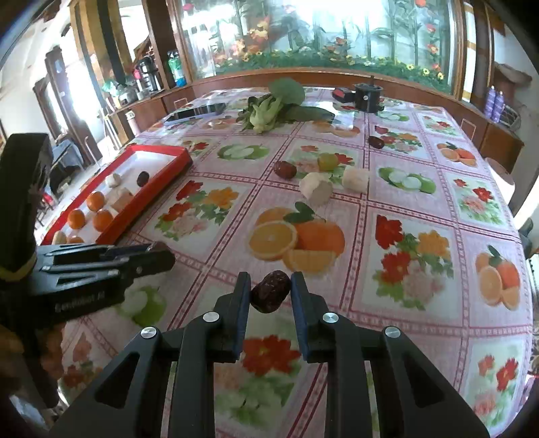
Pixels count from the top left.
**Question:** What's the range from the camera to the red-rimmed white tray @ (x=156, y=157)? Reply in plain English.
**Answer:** Around 33.4 cm.

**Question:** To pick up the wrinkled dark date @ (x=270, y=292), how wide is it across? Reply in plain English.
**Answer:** I'd say 1.6 cm.

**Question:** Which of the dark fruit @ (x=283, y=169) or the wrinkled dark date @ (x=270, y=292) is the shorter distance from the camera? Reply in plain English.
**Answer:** The closer one is the wrinkled dark date.

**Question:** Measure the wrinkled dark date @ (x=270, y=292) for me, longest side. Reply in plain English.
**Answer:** It measures roughly 2.6 cm.

